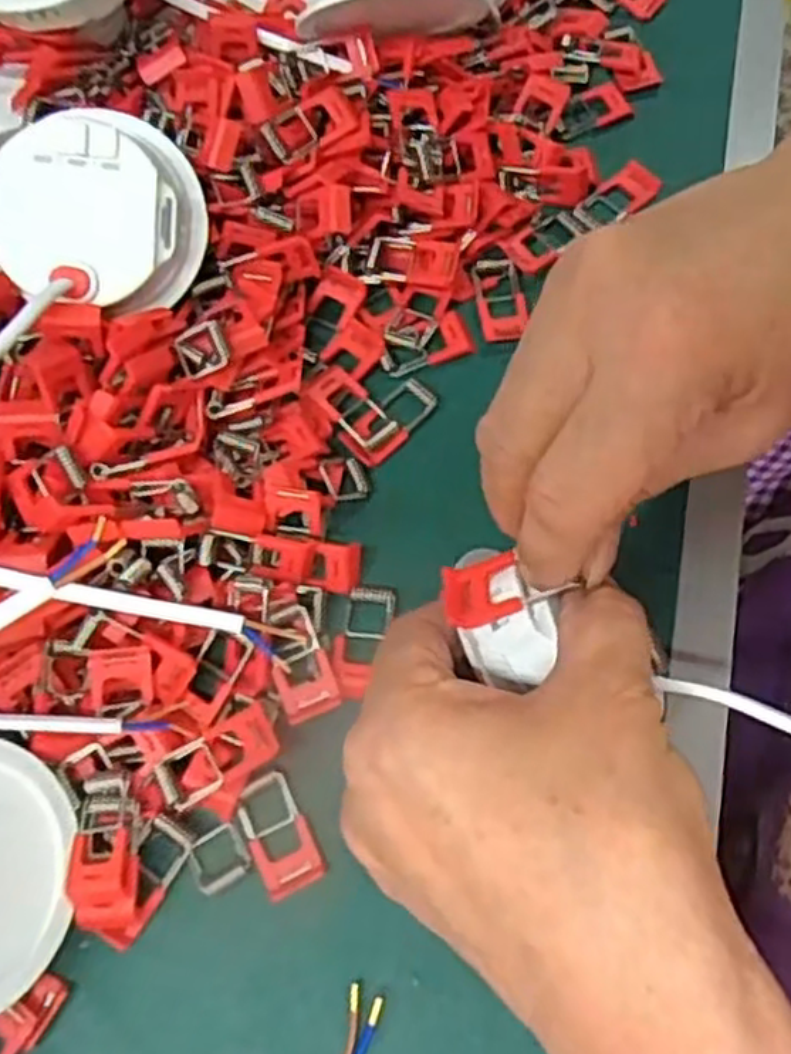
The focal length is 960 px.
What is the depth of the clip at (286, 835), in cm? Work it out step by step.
Edges: (250, 782), (301, 890)
Real span ≈ 3.6 cm
Apparent span = √((301 - 250)² + (890 - 782)²) = 119 px
Depth = focal length · real span / apparent span = 960 · 3.6 / 119 = 29.0 cm
